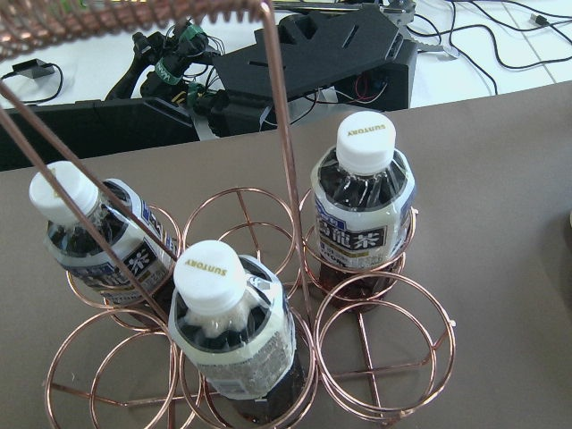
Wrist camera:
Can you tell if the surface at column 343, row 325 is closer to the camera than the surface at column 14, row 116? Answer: Yes.
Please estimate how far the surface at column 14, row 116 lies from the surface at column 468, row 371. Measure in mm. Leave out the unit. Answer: 568
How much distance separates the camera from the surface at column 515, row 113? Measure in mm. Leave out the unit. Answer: 485
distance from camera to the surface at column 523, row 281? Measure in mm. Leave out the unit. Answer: 382
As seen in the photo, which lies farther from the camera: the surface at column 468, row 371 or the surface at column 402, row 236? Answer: surface at column 468, row 371
